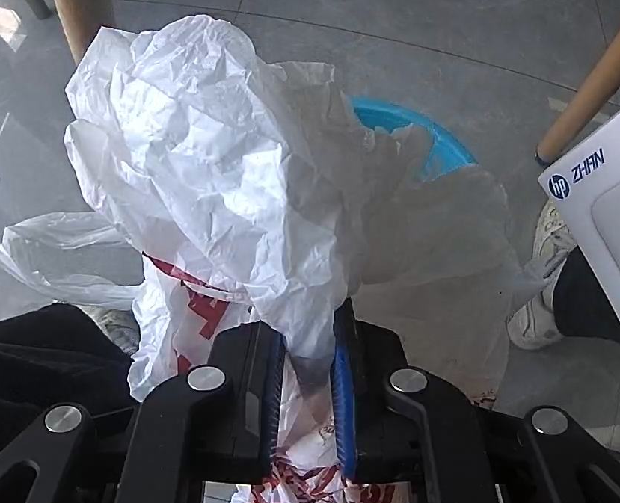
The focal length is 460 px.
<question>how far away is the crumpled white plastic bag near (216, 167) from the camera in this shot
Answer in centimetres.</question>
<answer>8.5 centimetres</answer>
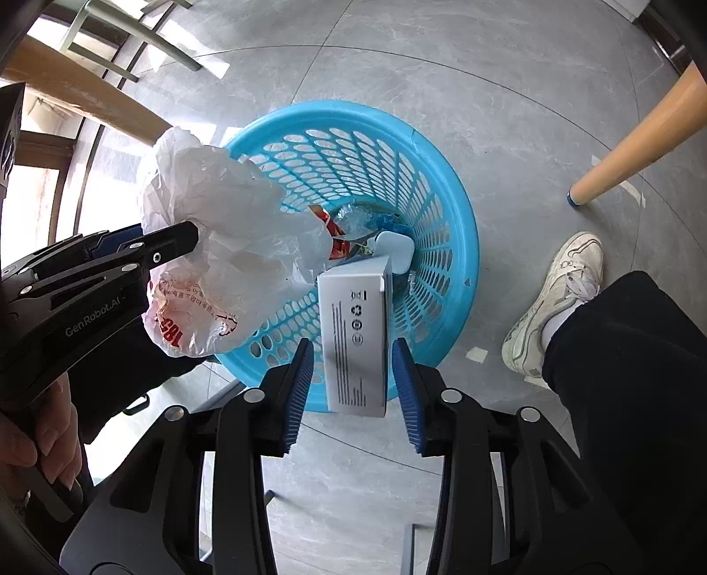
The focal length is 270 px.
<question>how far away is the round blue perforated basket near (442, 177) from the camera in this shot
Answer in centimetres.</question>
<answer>17.9 centimetres</answer>
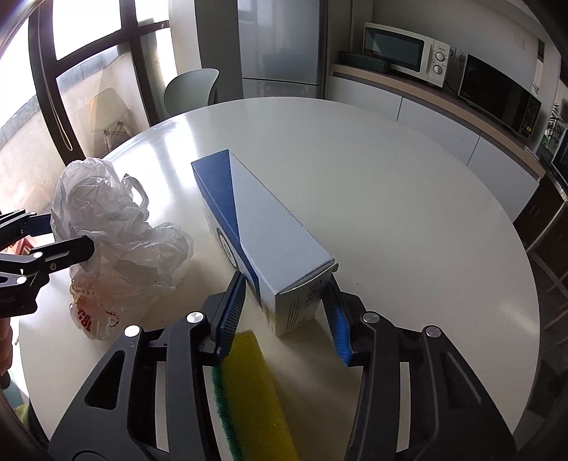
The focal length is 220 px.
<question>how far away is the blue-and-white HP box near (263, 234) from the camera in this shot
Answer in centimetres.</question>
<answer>10.3 centimetres</answer>
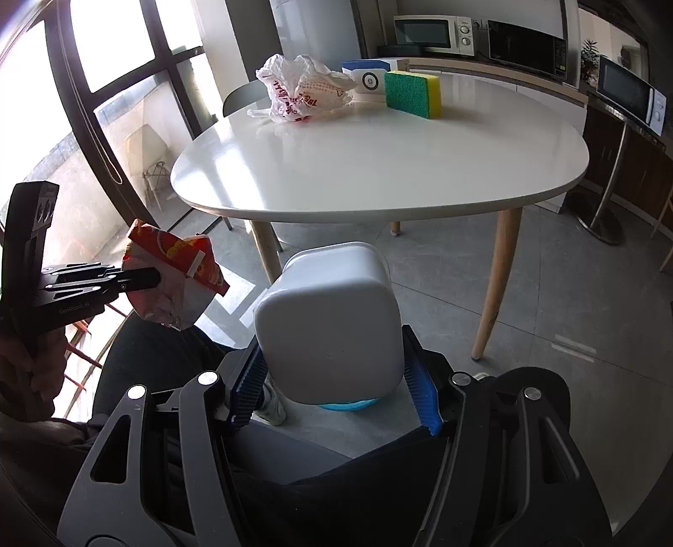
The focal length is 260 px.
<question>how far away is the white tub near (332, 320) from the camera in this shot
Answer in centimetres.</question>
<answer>8.8 centimetres</answer>
